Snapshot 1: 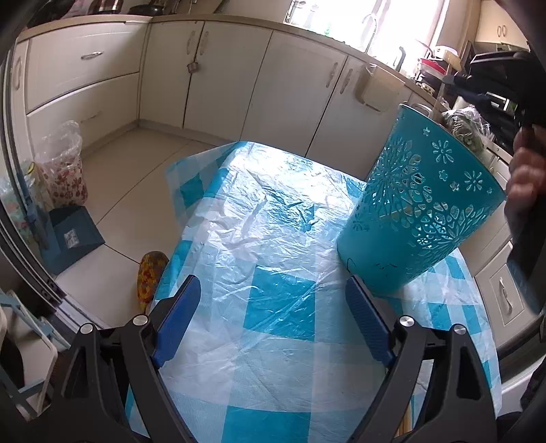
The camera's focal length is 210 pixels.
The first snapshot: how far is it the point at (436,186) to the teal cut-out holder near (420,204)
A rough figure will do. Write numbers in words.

two centimetres

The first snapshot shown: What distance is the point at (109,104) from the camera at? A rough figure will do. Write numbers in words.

seventy-five centimetres

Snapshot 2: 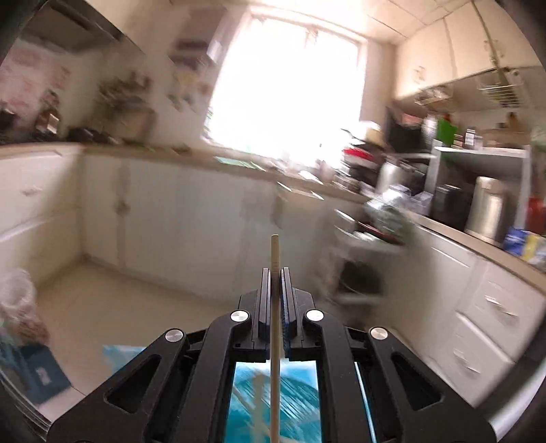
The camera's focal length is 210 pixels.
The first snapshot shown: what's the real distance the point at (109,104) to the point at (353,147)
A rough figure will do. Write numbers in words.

one hundred thirty-seven centimetres

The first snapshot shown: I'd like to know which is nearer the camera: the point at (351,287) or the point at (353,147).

the point at (351,287)

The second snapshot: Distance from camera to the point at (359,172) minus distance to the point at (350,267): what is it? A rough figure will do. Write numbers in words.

thirty centimetres

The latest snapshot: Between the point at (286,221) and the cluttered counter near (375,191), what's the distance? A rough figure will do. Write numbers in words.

sixty-three centimetres

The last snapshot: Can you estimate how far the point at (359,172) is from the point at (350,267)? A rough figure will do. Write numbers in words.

sixty-nine centimetres

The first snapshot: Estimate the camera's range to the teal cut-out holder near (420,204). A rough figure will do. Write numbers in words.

twelve centimetres

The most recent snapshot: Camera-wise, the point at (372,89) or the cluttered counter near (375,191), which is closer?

the cluttered counter near (375,191)

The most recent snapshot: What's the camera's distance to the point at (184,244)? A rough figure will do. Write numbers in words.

one hundred four centimetres

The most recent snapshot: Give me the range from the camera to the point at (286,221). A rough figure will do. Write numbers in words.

ninety-three centimetres

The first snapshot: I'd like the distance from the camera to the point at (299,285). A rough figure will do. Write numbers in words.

seventeen centimetres

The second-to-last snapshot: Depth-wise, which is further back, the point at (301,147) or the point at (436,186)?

the point at (301,147)

